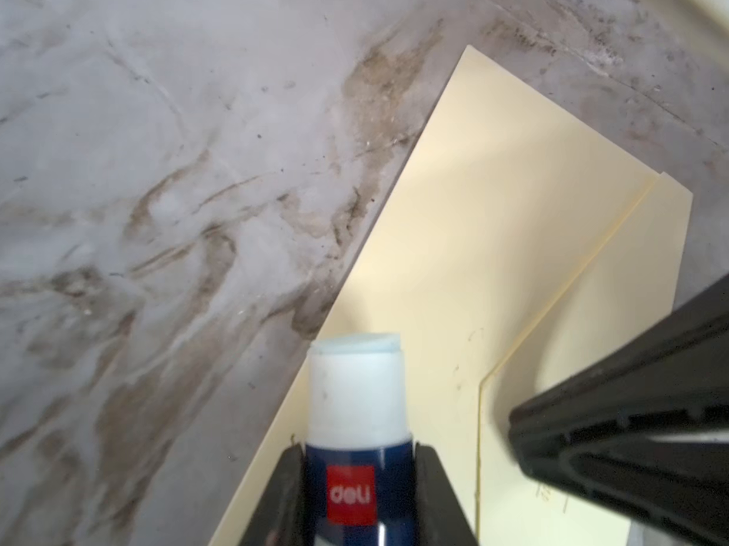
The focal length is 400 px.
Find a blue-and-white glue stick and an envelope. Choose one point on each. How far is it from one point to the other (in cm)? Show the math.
Blue-and-white glue stick: pixel (358, 440), depth: about 8.3 cm
Envelope: pixel (519, 261), depth: about 13.6 cm
Difference in the image plane: about 6.4 cm
Depth difference = 13.6 - 8.3 = 5.3 cm
Total distance = sqrt(difference in the image plane^2 + depth difference^2) = sqrt(6.4^2 + 5.3^2) = 8.3 cm
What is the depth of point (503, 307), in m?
0.13
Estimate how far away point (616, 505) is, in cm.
9.9
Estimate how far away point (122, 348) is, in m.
0.10
